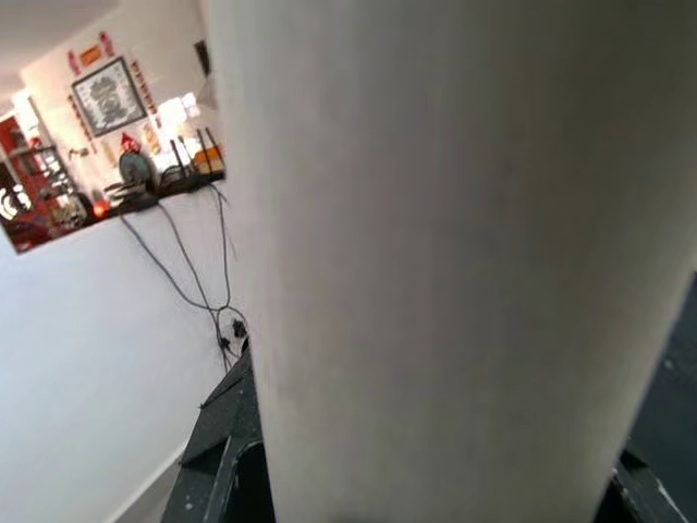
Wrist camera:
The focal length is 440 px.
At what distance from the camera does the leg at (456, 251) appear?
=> approximately 45mm
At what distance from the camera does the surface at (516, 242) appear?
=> approximately 44mm
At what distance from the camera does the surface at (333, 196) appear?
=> approximately 45mm
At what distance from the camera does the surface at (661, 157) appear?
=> approximately 43mm
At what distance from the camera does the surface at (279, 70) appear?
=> approximately 42mm
